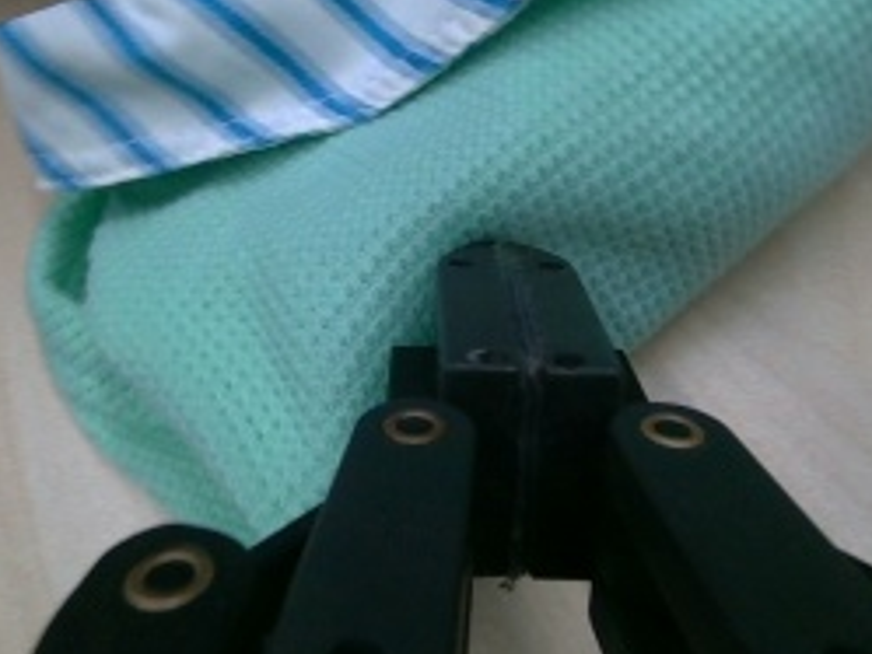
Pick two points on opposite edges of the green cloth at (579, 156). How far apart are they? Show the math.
Real size ≈ 5.6 cm
Opposite edges: (515, 22), (661, 325)
Size in the image = √((661 - 515)² + (325 - 22)²) = 336 px
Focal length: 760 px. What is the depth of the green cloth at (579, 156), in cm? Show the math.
Depth = focal length × real size / size in the image = 760 × 5.6 / 336 = 12.7 cm
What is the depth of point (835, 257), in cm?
12.8
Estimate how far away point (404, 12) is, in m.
0.130
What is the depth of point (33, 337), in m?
0.144
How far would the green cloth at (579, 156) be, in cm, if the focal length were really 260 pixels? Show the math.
Depth = focal length × real size / size in the image = 260 × 5.6 / 336 = 4.3 cm
